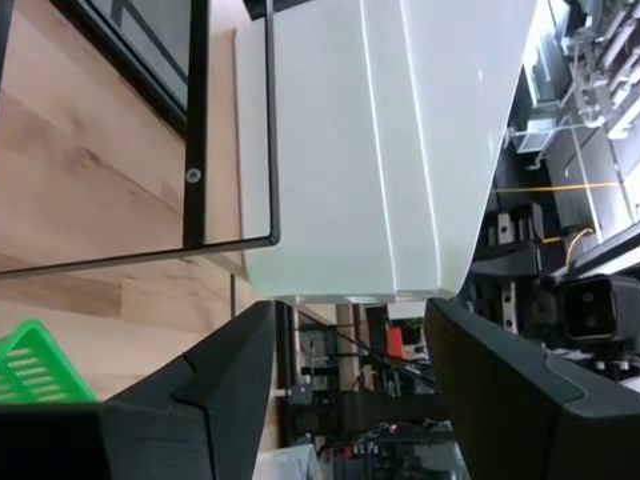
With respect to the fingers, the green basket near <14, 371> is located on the left.
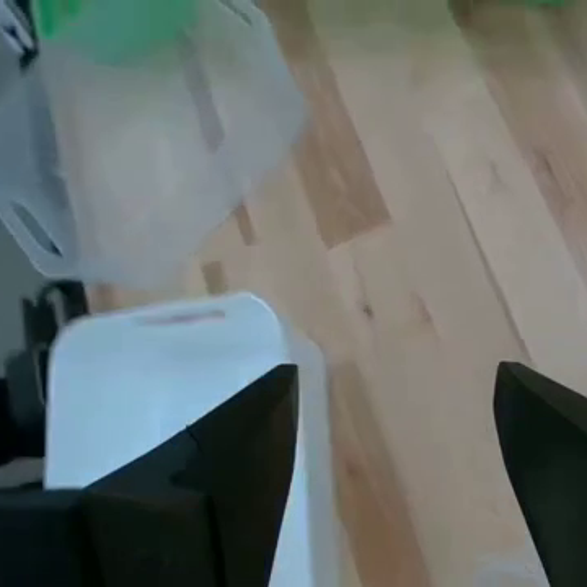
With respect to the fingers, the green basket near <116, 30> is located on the left.
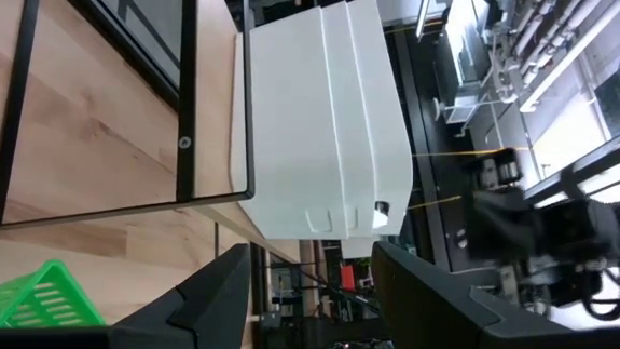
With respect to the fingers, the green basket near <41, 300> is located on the left.
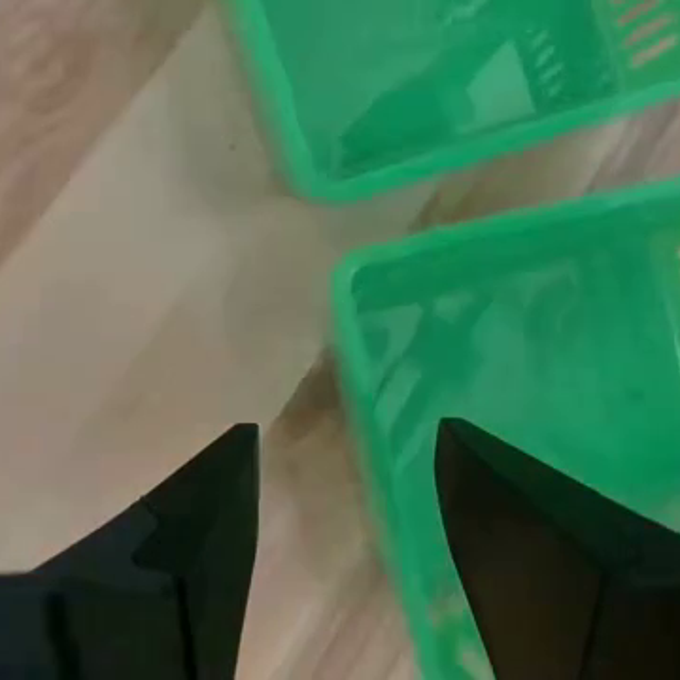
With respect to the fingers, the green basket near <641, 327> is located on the right.
